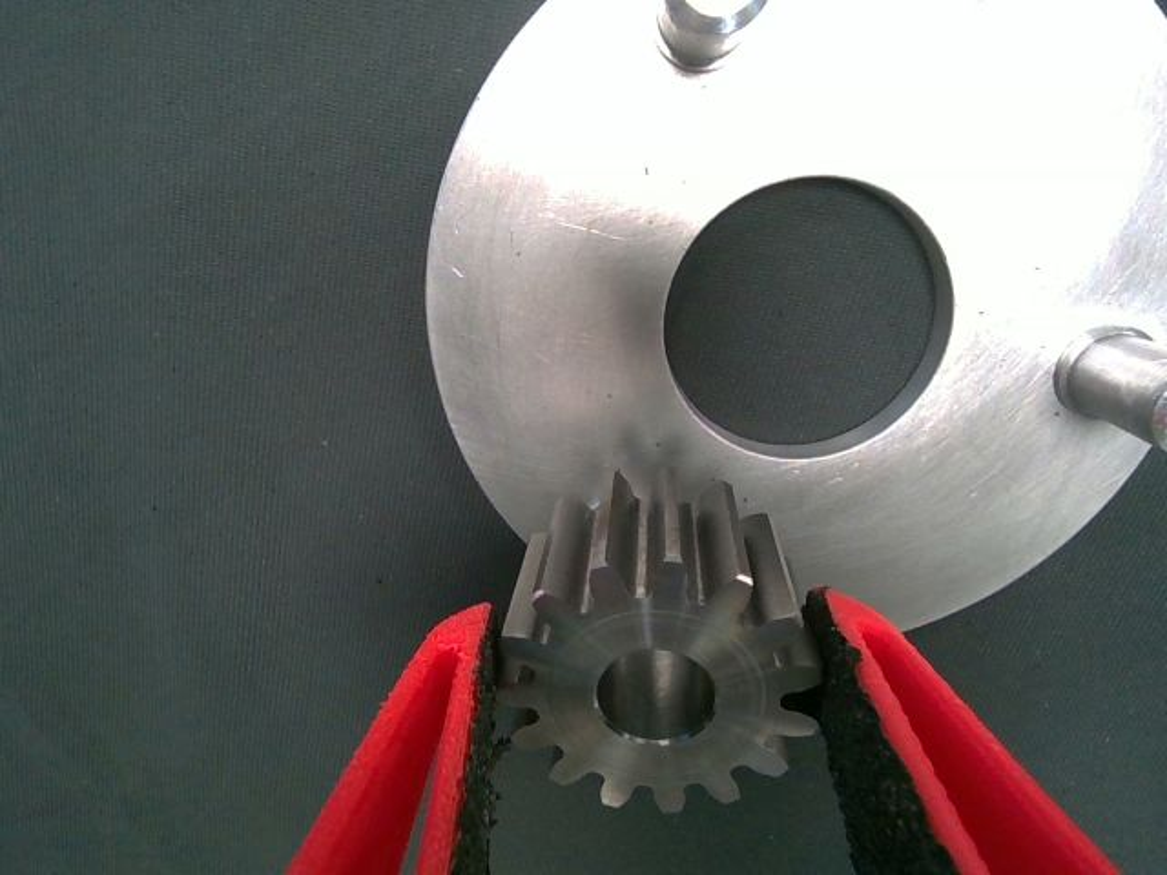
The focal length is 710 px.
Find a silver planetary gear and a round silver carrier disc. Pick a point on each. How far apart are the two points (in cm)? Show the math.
Silver planetary gear: pixel (659, 646), depth ~ 8.6 cm
Round silver carrier disc: pixel (1003, 119), depth ~ 10.8 cm
Gap in the image plane ~ 9.4 cm
Depth gap = 10.8 - 8.6 = 2.2 cm
Total distance = sqrt(gap in the image plane**2 + depth gap**2) = sqrt(9.4**2 + 2.2**2) = 9.7 cm
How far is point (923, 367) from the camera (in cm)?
12.8
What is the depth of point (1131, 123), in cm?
10.7
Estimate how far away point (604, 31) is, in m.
0.108
